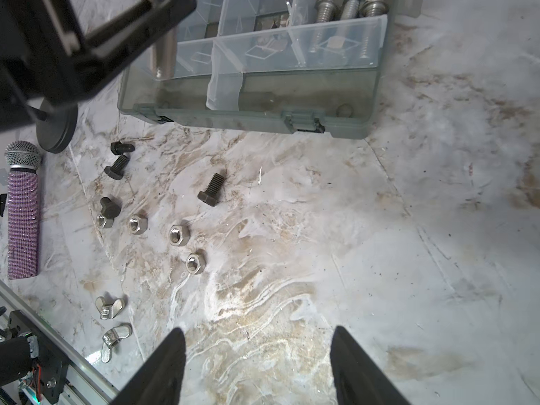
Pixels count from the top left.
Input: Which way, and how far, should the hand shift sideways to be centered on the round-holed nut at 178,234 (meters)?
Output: For the round-holed nut at 178,234: 0.103 meters left.
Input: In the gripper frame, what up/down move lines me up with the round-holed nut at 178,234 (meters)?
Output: Move 0.074 meters down.
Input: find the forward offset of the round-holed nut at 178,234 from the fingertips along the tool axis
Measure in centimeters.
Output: Approximately 18.6 centimeters.
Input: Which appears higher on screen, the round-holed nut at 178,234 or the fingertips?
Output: In the picture, the round-holed nut at 178,234 appears higher than the fingertips.
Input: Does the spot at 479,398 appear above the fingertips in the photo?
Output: No.
